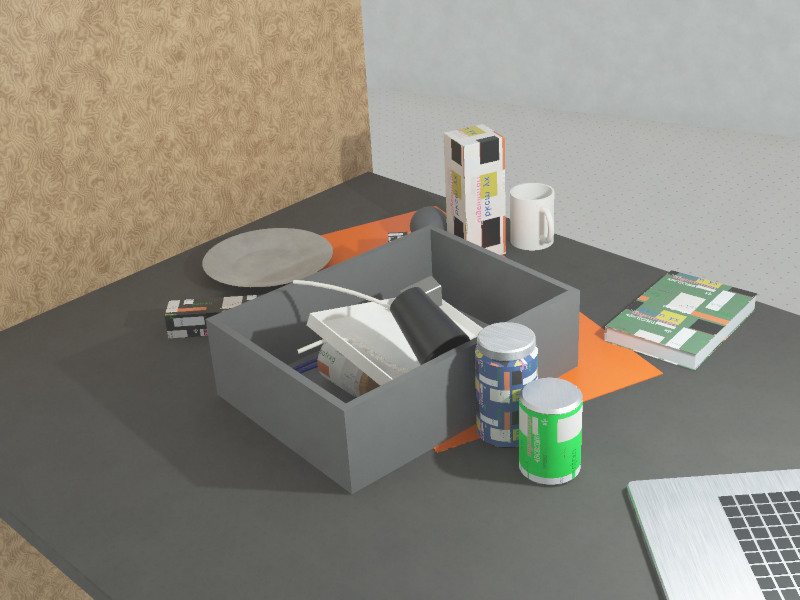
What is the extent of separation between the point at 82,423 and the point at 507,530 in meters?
0.602

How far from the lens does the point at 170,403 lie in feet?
5.017

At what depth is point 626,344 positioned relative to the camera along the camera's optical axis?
158.6 centimetres

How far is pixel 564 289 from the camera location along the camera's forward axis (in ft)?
4.927

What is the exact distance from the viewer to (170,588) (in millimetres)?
1213

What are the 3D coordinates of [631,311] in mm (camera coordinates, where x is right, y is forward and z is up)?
(336, 1625, -17)

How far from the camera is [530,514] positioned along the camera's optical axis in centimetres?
128.8

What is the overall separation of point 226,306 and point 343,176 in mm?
571

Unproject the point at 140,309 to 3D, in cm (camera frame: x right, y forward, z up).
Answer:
(-41.0, 176.8, -1.5)

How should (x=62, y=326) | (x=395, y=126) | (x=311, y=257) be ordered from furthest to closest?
(x=395, y=126), (x=311, y=257), (x=62, y=326)

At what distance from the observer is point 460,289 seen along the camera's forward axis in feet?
5.518

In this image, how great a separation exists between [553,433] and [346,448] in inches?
9.47

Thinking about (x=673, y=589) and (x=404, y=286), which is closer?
(x=673, y=589)

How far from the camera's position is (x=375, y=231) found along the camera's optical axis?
6.458 feet

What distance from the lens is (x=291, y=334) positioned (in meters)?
1.576

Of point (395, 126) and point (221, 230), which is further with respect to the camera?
point (395, 126)

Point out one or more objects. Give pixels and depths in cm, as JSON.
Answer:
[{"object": "cup", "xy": [425, 325], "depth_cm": 137.2}, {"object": "box", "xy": [476, 186], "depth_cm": 178.2}]

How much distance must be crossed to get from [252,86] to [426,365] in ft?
2.601
